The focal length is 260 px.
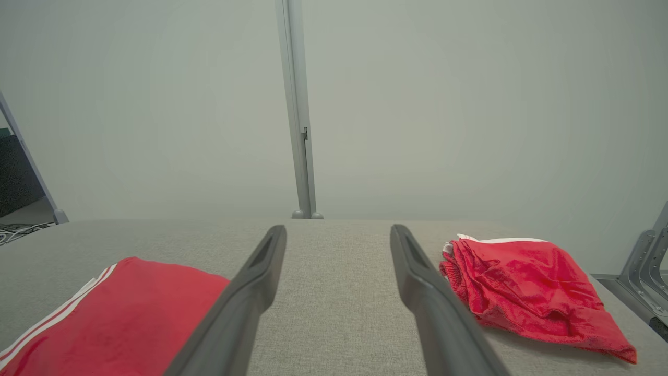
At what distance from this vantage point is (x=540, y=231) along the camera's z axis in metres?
0.741

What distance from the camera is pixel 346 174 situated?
75.9 cm

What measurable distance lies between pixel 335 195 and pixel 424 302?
720 millimetres

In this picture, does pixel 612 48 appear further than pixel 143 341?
Yes

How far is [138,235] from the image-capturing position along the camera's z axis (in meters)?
0.477

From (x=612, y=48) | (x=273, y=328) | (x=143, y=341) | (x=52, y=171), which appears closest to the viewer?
(x=143, y=341)

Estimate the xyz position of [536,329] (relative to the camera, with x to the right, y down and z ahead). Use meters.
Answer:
(0.194, 0.115, 0.237)

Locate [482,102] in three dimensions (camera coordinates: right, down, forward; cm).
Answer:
(37.1, -26.3, 63.0)

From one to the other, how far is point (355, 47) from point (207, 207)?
677mm

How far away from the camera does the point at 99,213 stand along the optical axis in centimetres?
95.9

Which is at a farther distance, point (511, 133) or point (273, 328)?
point (511, 133)

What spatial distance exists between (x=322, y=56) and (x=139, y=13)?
514 millimetres

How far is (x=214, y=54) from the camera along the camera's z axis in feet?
2.254

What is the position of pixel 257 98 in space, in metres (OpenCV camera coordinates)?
(-0.213, -0.307, 0.722)

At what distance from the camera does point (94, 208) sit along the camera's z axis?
956mm

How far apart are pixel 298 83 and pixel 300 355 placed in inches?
25.52

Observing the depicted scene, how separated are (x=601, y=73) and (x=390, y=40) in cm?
49.9

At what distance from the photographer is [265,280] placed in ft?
0.265

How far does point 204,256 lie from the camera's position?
15.50 inches

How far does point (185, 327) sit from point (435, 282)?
0.233 m

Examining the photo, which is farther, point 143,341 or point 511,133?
point 511,133

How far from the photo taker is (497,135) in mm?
656

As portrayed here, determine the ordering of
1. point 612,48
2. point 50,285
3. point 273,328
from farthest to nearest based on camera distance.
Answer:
point 612,48
point 50,285
point 273,328
